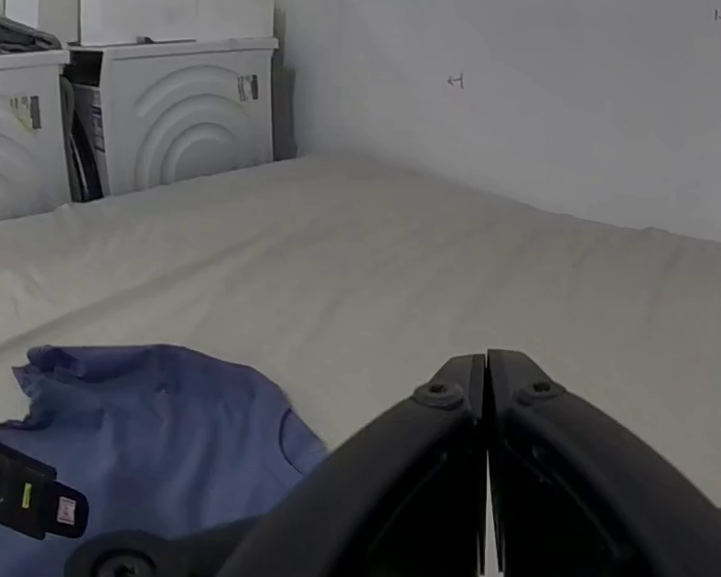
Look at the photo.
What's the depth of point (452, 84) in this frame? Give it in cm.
122.5 centimetres
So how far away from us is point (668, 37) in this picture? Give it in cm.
82.8 centimetres
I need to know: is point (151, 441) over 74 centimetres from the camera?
nope
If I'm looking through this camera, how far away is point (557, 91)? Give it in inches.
41.1 inches
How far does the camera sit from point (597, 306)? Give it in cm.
69.4 centimetres
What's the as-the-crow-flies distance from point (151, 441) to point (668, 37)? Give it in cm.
110.2 centimetres
